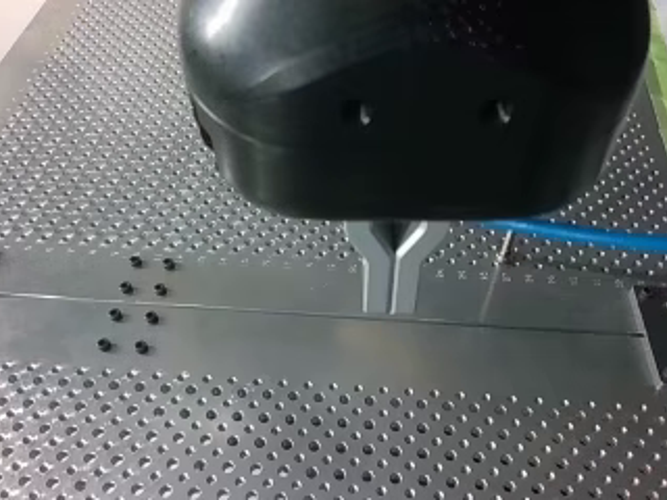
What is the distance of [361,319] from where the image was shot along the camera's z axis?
0.540m

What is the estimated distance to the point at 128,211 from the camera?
62.6 cm

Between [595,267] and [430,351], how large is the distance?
0.186 meters

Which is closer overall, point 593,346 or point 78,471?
point 78,471

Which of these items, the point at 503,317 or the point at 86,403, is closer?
the point at 86,403

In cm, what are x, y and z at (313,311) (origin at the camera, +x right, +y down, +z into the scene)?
(-1.7, 5.3, 54.5)

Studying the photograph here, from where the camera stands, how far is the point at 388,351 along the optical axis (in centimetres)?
51.8

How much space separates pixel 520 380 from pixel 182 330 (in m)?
0.280

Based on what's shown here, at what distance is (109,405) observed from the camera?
1.593ft

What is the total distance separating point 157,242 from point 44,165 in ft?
0.568

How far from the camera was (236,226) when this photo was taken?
614 millimetres

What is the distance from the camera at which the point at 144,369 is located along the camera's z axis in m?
0.506

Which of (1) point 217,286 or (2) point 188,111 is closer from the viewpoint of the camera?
(1) point 217,286

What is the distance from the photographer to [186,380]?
0.499m

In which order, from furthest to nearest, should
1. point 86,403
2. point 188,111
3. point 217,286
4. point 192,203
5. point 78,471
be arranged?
point 188,111 → point 192,203 → point 217,286 → point 86,403 → point 78,471

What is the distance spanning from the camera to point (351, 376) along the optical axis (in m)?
0.503

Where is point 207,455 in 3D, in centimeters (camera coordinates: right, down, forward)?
(-9.2, 14.9, 45.8)

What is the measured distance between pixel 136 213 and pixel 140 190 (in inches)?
1.29

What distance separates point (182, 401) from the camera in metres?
0.487

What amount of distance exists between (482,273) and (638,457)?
19.6cm

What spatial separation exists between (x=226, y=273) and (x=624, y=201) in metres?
0.403

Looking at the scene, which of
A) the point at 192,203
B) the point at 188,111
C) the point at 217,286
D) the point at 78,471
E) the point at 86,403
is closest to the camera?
the point at 78,471

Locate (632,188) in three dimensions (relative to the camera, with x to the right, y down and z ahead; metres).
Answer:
(0.308, -0.063, 0.653)
